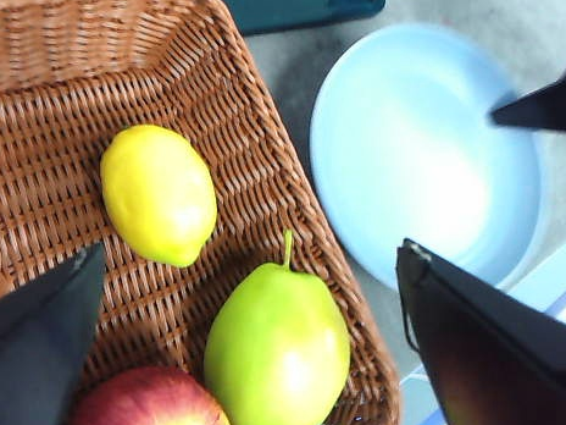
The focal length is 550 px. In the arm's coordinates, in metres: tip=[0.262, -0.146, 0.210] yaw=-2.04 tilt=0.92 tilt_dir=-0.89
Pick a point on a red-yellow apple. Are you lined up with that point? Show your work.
Red-yellow apple: at (154, 410)
Where the gripper would land if lowered vertically: (73, 346)
Gap right in the image: about 0.022 m
Gap up in the image: about -0.032 m
Image right, in the arm's axes = (cos(yaw), sin(yaw)) = (cos(-2.04), sin(-2.04)) = (-0.452, -0.892)
Image up, in the arm's axes = (-sin(yaw), cos(yaw)) = (0.892, -0.452)
Move = gap right * image right + gap up * image up = 0.022 * (-0.452, -0.892) + (-0.032) * (0.892, -0.452) = (-0.038, -0.005) m
Target = tip + move = (0.262, -0.146) + (-0.038, -0.005) = (0.224, -0.151) m
Distance to move = sqrt((-0.038)^2 + (-0.005)^2) = 0.038 m
Lined up (within 0.02 m)? 0.038 >= 0.02, so no
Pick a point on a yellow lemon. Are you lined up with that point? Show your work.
Yellow lemon: at (159, 194)
Where the gripper would land if lowered vertically: (73, 346)
Gap right in the image: about 0.019 m
Gap up in the image: about 0.066 m
Image right, in the arm's axes = (cos(yaw), sin(yaw)) = (cos(-2.04), sin(-2.04)) = (-0.452, -0.892)
Image up, in the arm's axes = (-sin(yaw), cos(yaw)) = (0.892, -0.452)
Move = gap right * image right + gap up * image up = 0.019 * (-0.452, -0.892) + 0.066 * (0.892, -0.452) = (0.050, -0.047) m
Target = tip + move = (0.262, -0.146) + (0.050, -0.047) = (0.312, -0.193) m
Distance to move = sqrt(0.050^2 + (-0.047)^2) = 0.069 m
Lined up (within 0.02 m)? 0.069 >= 0.02, so no
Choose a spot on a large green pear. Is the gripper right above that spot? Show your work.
Large green pear: at (278, 349)
Where the gripper would land if lowered vertically: (73, 346)
Gap right in the image: about 0.081 m
Gap up in the image: about -0.005 m
Image right, in the arm's axes = (cos(yaw), sin(yaw)) = (cos(-2.04), sin(-2.04)) = (-0.452, -0.892)
Image up, in the arm's axes = (-sin(yaw), cos(yaw)) = (0.892, -0.452)
Move = gap right * image right + gap up * image up = 0.081 * (-0.452, -0.892) + (-0.005) * (0.892, -0.452) = (-0.041, -0.070) m
Target = tip + move = (0.262, -0.146) + (-0.041, -0.070) = (0.221, -0.216) m
Distance to move = sqrt((-0.041)^2 + (-0.070)^2) = 0.081 m
Lined up (within 0.02 m)? 0.081 >= 0.02, so no
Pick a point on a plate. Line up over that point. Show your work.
Plate: at (415, 159)
Where the gripper would land if lowered vertically: (73, 346)
Gap right in the image: about 0.263 m
Gap up in the image: about 0.164 m
Image right, in the arm's axes = (cos(yaw), sin(yaw)) = (cos(-2.04), sin(-2.04)) = (-0.452, -0.892)
Image up, in the arm's axes = (-sin(yaw), cos(yaw)) = (0.892, -0.452)
Move = gap right * image right + gap up * image up = 0.263 * (-0.452, -0.892) + 0.164 * (0.892, -0.452) = (0.027, -0.309) m
Target = tip + move = (0.262, -0.146) + (0.027, -0.309) = (0.289, -0.455) m
Distance to move = sqrt(0.027^2 + (-0.309)^2) = 0.310 m
Lined up before moving (within 0.02 m)? 0.310 >= 0.02, so no
